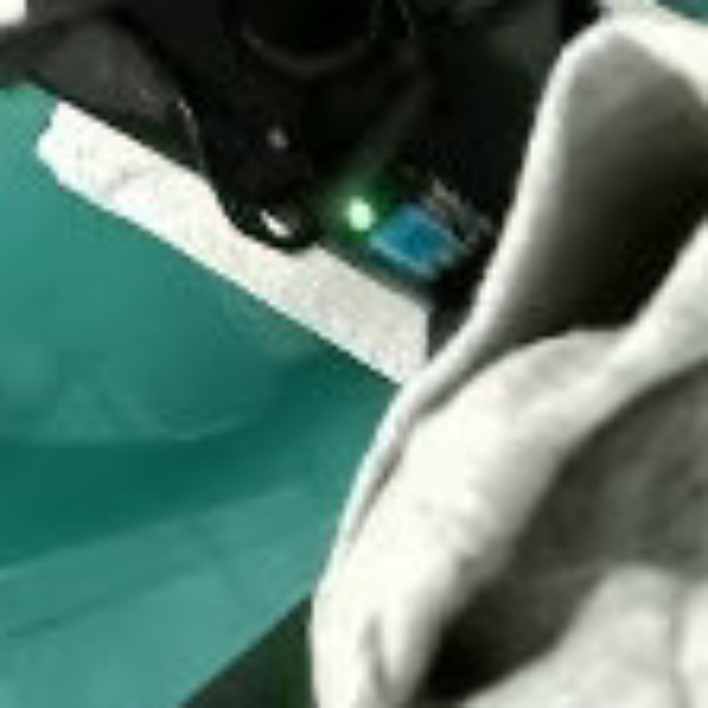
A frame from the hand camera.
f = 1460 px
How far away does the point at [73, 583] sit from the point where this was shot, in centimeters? 55.9
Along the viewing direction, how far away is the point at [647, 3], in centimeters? 45.8
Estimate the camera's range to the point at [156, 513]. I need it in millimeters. 542
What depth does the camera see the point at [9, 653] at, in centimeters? 57.4
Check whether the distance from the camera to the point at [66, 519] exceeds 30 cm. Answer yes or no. yes
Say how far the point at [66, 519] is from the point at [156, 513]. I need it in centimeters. 4.4
